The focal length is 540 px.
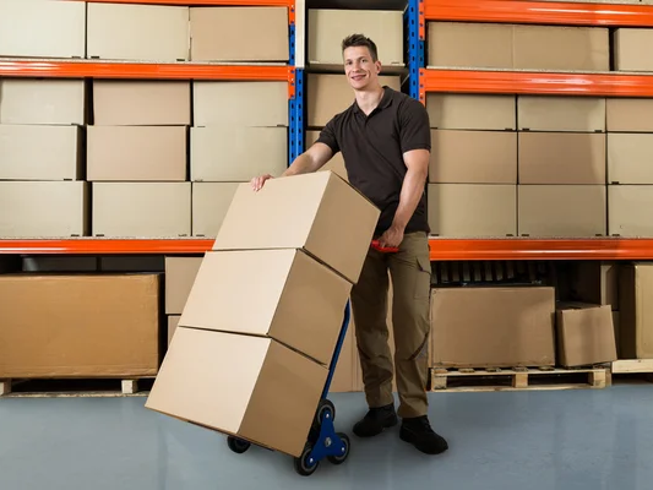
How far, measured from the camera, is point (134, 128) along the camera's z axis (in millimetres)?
3429

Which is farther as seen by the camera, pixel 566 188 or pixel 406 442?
pixel 566 188

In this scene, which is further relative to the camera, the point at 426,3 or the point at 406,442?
the point at 426,3

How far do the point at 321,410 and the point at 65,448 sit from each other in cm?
124

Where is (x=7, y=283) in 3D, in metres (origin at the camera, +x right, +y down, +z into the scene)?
(-1.93, 0.23, 3.33)

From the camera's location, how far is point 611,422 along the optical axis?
2.74 m

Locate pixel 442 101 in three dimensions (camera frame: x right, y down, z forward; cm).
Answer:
(76, -94, 351)

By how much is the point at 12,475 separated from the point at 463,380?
2.68 m

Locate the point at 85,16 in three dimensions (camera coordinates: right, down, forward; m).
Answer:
(-1.50, -1.42, 3.40)

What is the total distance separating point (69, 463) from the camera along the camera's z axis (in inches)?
91.0

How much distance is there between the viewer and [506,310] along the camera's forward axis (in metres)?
3.41

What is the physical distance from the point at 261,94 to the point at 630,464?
2796 millimetres

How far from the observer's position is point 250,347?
6.31ft

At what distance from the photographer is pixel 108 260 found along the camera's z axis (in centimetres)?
419

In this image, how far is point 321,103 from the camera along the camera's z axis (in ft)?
11.5

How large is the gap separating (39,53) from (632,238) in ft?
12.9

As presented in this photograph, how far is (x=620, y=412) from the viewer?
2914 mm

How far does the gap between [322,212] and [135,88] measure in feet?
6.73

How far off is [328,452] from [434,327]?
1.41m

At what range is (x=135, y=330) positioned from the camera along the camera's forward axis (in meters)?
3.34

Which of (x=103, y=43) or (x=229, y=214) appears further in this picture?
(x=103, y=43)
